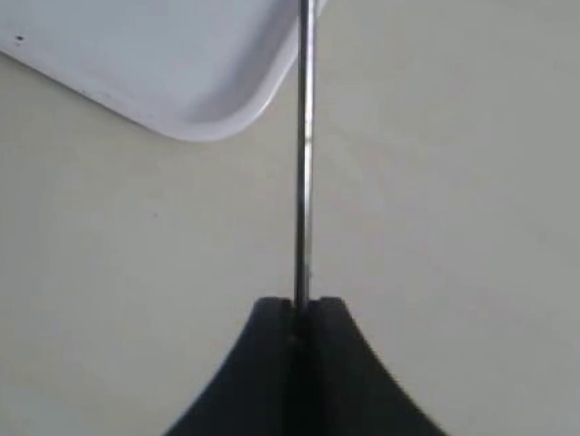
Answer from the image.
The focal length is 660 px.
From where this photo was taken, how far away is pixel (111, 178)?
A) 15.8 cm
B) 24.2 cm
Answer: B)
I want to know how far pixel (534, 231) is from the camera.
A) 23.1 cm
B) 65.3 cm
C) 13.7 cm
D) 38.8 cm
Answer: A)
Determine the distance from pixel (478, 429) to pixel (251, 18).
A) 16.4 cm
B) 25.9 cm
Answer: A)
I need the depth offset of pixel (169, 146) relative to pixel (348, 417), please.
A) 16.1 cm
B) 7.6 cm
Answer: A)
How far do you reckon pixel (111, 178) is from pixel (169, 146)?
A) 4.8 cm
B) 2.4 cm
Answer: B)
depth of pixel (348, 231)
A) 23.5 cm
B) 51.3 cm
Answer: A)
